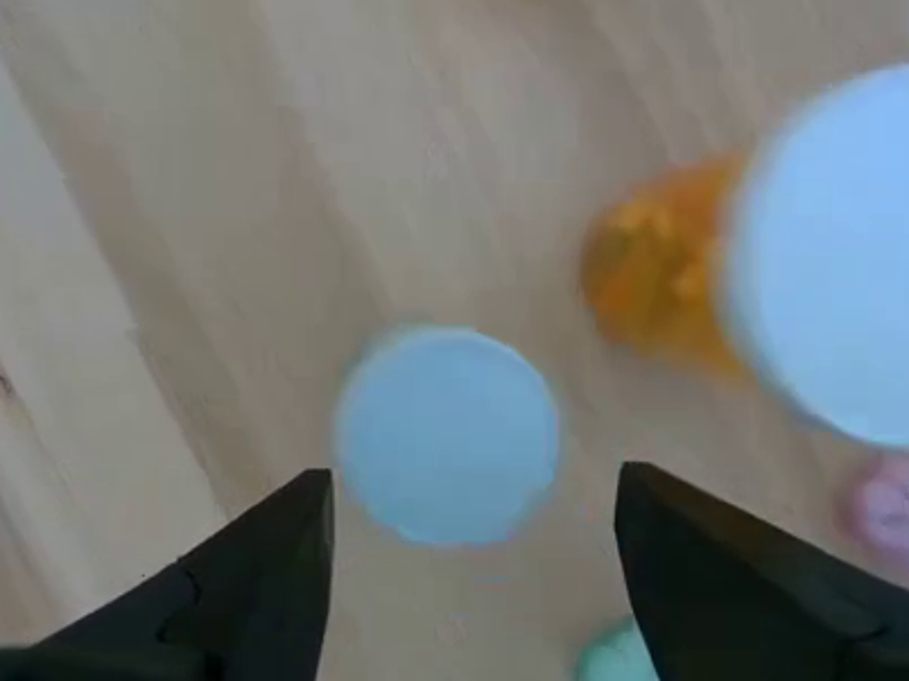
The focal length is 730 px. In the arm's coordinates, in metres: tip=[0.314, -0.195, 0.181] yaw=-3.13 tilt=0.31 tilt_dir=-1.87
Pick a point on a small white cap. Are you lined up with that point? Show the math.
Small white cap: at (448, 435)
Where the gripper would land: (475, 495)
Gap right in the image ≈ -0.008 m
Gap up in the image ≈ 0.012 m
Image right, in the arm's axes = (cos(yaw), sin(yaw)) = (cos(-3.13), sin(-3.13)) = (-1.000, -0.012)
Image up, in the arm's axes = (-sin(yaw), cos(yaw)) = (0.012, -1.000)
Move = gap right × image right + gap up × image up = -0.008 × (-1.000, -0.012) + 0.012 × (0.012, -1.000) = (0.008, -0.012) m
Goal = tip + move = (0.314, -0.195) + (0.008, -0.012) = (0.322, -0.207) m
Length of the move = √(0.008² + (-0.012)²) = 0.014 m
Lined up (within 0.02 m)? 0.014 < 0.02, so yes
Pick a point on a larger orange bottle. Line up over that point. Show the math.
Larger orange bottle: at (905, 256)
Where the gripper would land: (475, 495)
Gap right in the image ≈ 0.041 m
Gap up in the image ≈ 0.033 m
Image right, in the arm's axes = (cos(yaw), sin(yaw)) = (cos(-3.13), sin(-3.13)) = (-1.000, -0.012)
Image up, in the arm's axes = (-sin(yaw), cos(yaw)) = (0.012, -1.000)
Move = gap right × image right + gap up × image up = 0.041 × (-1.000, -0.012) + 0.033 × (0.012, -1.000) = (-0.041, -0.033) m
Goal = tip + move = (0.314, -0.195) + (-0.041, -0.033) = (0.273, -0.228) m
Length of the move = √((-0.041)² + (-0.033)²) = 0.053 m
Lined up to begin with (within 0.02 m)? 0.053 ≥ 0.02, so no
